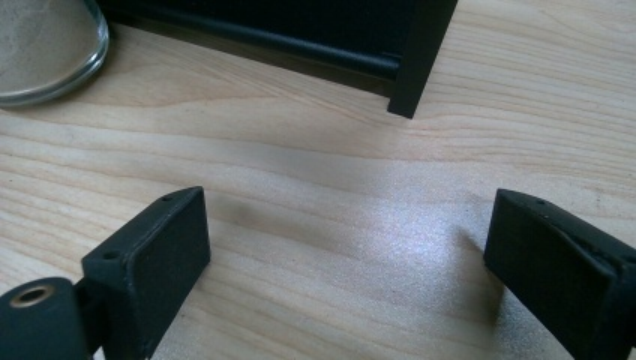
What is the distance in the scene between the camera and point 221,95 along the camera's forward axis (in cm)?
17.8

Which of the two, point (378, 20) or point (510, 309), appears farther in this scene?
point (378, 20)

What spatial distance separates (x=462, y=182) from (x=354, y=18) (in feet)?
0.322

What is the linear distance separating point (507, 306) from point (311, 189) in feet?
0.305

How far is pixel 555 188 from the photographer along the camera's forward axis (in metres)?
0.151

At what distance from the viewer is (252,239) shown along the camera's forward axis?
140 millimetres

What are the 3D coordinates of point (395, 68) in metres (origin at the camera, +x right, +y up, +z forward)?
(0.037, 0.053, 0.153)

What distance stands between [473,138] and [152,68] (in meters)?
0.181

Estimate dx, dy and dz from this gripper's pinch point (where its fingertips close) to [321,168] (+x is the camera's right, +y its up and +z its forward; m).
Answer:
(-0.007, 0.014, 0.044)

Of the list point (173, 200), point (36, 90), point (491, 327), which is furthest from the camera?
point (36, 90)

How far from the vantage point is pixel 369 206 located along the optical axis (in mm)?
147

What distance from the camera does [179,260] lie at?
0.268 ft

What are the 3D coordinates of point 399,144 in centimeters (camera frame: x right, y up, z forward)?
(4.1, 1.8, 16.2)

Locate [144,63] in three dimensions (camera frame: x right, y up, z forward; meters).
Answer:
(-0.100, 0.069, 0.189)

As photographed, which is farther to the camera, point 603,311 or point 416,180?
point 416,180

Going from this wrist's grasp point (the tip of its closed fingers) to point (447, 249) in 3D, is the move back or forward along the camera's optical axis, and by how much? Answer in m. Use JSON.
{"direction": "forward", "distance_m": 0.025}

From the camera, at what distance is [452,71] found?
0.186 m

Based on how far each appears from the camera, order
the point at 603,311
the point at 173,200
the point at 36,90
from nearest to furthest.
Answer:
the point at 603,311 → the point at 173,200 → the point at 36,90

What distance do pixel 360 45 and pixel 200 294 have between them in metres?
0.135

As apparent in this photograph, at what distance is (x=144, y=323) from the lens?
2.67 inches

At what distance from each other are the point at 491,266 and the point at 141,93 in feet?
0.607

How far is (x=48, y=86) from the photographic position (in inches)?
6.45

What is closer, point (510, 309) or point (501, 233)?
point (501, 233)

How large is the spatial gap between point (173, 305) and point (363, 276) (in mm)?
77

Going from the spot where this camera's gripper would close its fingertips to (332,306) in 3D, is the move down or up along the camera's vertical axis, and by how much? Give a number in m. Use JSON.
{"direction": "down", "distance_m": 0.041}

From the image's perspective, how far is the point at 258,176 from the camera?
0.155 m

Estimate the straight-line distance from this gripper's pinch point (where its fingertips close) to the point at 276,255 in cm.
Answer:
4.3
